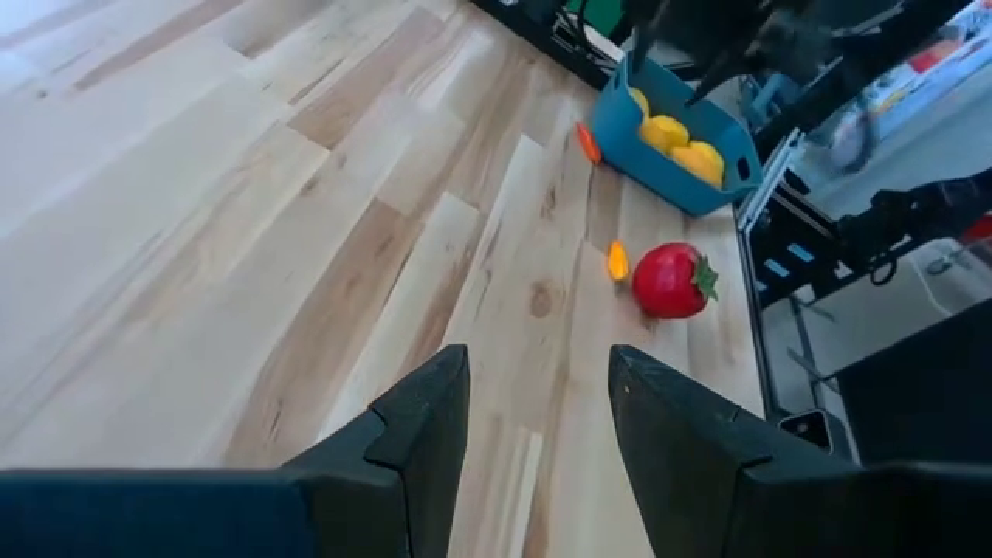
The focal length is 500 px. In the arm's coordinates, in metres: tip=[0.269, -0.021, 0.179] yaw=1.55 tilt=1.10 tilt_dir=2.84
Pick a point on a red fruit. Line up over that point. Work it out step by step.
Red fruit: at (673, 273)
Spot straight below the gripper: (331, 543)
Offset right in the picture ≈ 0.227 m
Offset up in the picture ≈ 0.219 m
Picture right, in the arm's axes = (cos(yaw), sin(yaw)) = (cos(1.55), sin(1.55)) = (0.021, 1.000)
Picture up, in the arm's axes = (-sin(yaw), cos(yaw)) = (-1.000, 0.021)
Move = offset right × picture right + offset up × picture up = 0.227 × (0.021, 1.000) + 0.219 × (-1.000, 0.021) = (-0.214, 0.232) m
New position = tip + move = (0.269, -0.021) + (-0.214, 0.232) = (0.055, 0.211) m
Distance to move = √((-0.214)² + 0.232²) = 0.316 m
Already lined up (within 0.02 m)? 0.316 ≥ 0.02, so no
